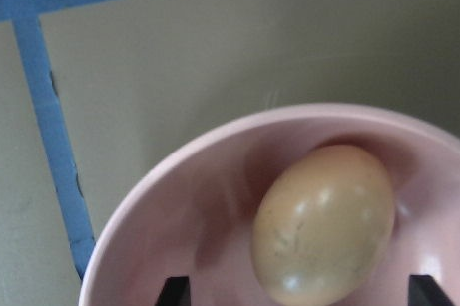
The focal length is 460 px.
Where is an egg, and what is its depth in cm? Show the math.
Pixel: (324, 226)
Opposite edges: (257, 276), (390, 179)
Size in pixels = √((390 - 257)² + (276 - 179)²) = 165 px
Physical size ≈ 5.6 cm
Depth = focal length × physical size / size in pixels = 460 × 5.6 / 165 = 15.6 cm
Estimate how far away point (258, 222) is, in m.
0.156
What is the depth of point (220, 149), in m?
0.131
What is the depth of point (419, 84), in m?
0.171
